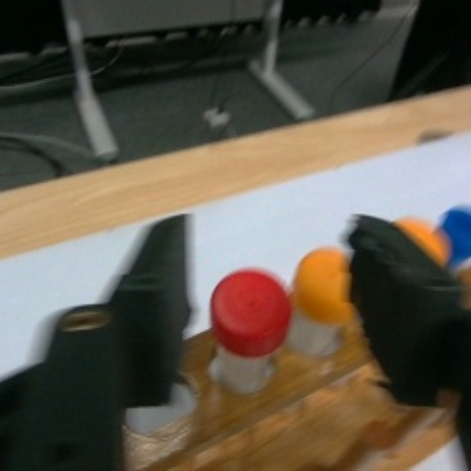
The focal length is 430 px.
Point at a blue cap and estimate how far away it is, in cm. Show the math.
Position in the image: (464, 230)
Edge pixels: (457, 206), (470, 256)
Apparent size = sqrt((470 - 457)^2 + (256 - 206)^2) = 52 px
Physical size ≈ 1.8 cm
Depth = focal length * physical size / apparent size = 430 * 1.8 / 52 = 14.9 cm
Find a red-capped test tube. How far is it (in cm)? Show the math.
Position in the image: (250, 299)
Edge pixels: (212, 331), (285, 331)
Apparent size = 285 - 212 = 73 px
Physical size ≈ 1.8 cm
Depth = focal length * physical size / apparent size = 430 * 1.8 / 73 = 10.6 cm
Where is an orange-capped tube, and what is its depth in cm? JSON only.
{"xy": [322, 309], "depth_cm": 12.3}
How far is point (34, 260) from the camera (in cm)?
28.6
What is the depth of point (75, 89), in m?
1.677
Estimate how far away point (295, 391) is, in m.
0.143
